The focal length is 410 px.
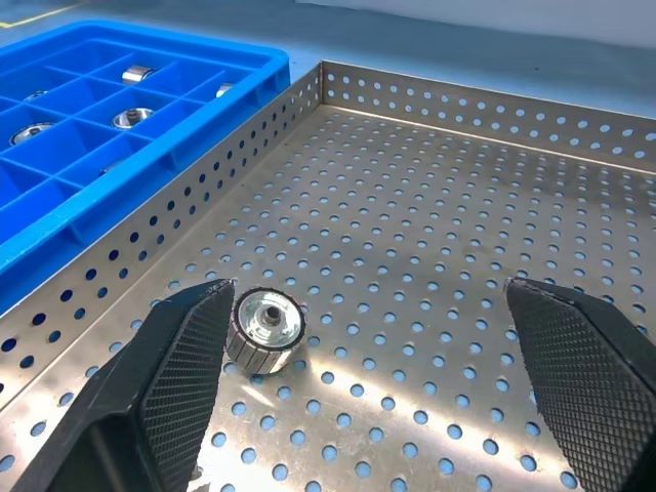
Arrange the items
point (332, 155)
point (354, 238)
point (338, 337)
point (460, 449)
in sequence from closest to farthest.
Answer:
point (460, 449) → point (338, 337) → point (354, 238) → point (332, 155)

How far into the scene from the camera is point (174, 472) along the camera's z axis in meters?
0.068

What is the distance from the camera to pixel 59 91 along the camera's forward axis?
0.353m

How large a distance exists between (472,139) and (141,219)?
289mm

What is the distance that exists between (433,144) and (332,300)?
0.202 meters

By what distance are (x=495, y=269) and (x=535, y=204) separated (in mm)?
80

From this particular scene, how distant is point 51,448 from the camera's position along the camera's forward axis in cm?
5.3

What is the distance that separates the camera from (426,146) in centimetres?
36.3

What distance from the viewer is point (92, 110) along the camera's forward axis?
1.086 feet

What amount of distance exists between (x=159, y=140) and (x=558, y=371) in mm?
248

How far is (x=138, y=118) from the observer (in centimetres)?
33.9

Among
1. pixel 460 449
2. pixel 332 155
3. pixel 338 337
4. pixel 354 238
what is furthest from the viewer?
pixel 332 155

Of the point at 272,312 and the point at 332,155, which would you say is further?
the point at 332,155

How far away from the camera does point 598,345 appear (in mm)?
70

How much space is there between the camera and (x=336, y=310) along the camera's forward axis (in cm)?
23.3

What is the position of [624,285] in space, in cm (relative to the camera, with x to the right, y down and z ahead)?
(18.4, 2.4, 24.5)

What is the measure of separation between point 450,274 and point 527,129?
0.601 ft

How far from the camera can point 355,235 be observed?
27.7 centimetres

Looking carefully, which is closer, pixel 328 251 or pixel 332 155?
pixel 328 251

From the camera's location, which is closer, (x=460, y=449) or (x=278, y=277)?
(x=460, y=449)

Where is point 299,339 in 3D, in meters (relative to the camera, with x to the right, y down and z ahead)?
(-0.011, 0.046, 0.201)

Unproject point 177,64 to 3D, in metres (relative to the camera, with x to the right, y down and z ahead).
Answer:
(-0.139, -0.176, 0.392)

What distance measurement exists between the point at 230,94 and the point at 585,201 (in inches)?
11.03
